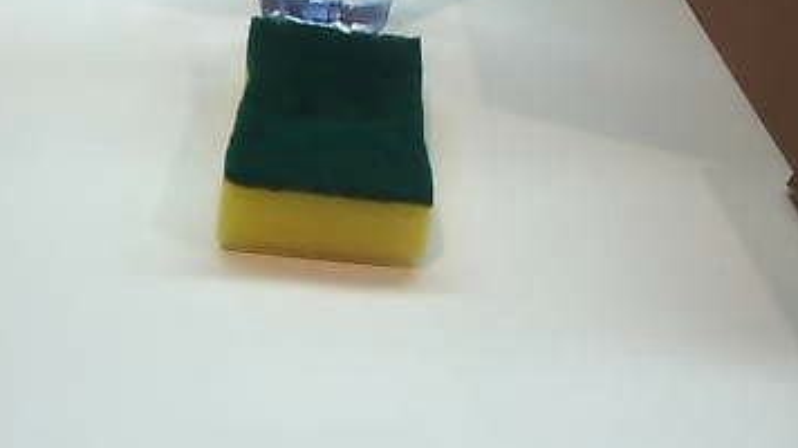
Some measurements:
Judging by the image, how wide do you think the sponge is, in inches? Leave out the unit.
2.7
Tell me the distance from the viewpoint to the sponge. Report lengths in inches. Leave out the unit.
13.4
